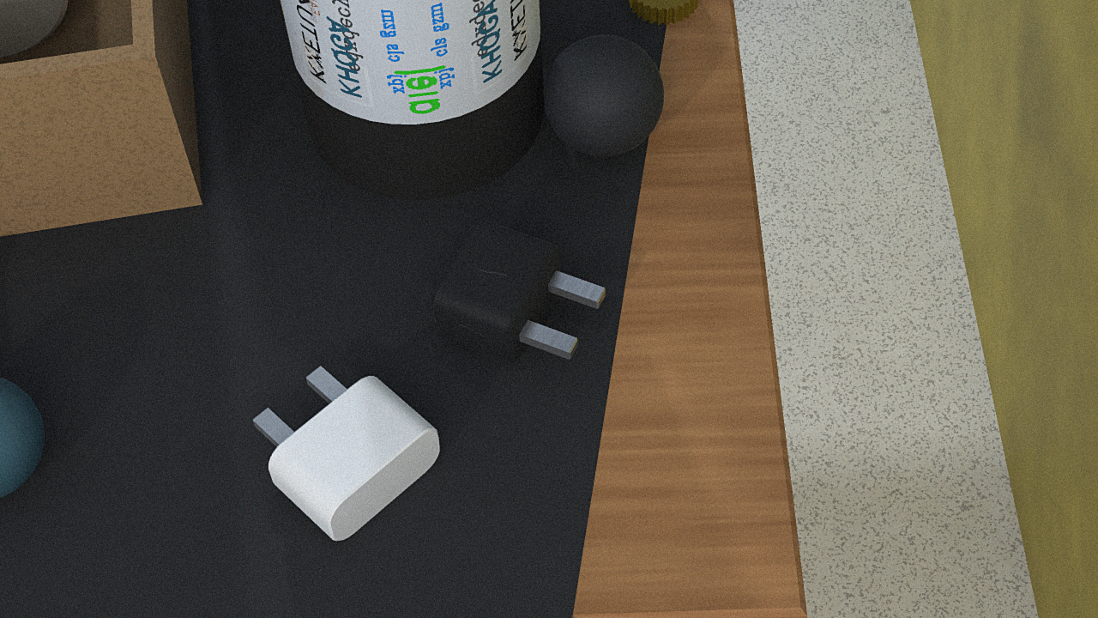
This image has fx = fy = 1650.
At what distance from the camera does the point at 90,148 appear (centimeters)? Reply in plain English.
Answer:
55.8 centimetres, roughly.
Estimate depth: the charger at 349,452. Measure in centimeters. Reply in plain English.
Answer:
That's 50.3 centimetres.
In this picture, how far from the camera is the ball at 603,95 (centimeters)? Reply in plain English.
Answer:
The ball at 603,95 sits about 56.5 centimetres away.
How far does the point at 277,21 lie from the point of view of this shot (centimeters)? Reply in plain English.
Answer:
That's 64.4 centimetres.
